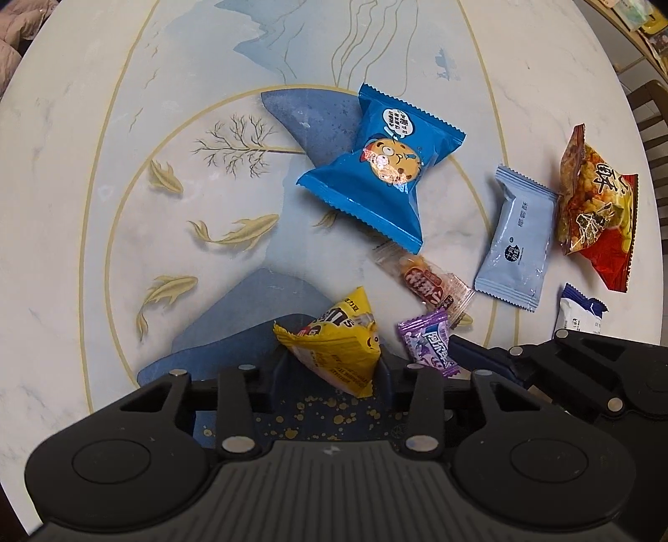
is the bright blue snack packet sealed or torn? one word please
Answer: sealed
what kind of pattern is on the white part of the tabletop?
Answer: faint grey marble veining
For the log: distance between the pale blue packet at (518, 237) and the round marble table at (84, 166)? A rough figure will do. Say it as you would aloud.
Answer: twenty-nine centimetres
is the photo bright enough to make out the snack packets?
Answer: yes, the lighting is good enough to see the packets clearly.
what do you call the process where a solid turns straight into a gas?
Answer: sublimation
